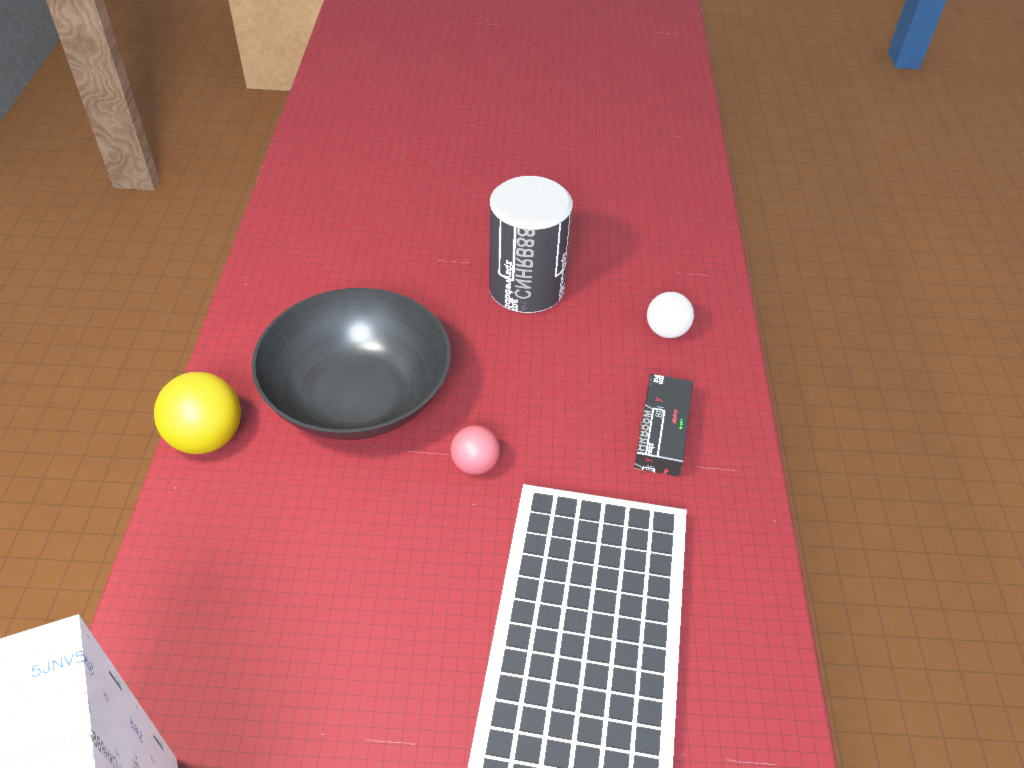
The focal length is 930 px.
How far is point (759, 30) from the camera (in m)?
2.516
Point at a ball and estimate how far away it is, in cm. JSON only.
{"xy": [475, 450], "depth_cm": 73.7}
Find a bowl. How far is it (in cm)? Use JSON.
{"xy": [351, 362], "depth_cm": 83.7}
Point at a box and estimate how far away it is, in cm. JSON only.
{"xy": [664, 425], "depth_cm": 77.6}
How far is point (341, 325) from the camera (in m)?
0.839
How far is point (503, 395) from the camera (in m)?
0.822
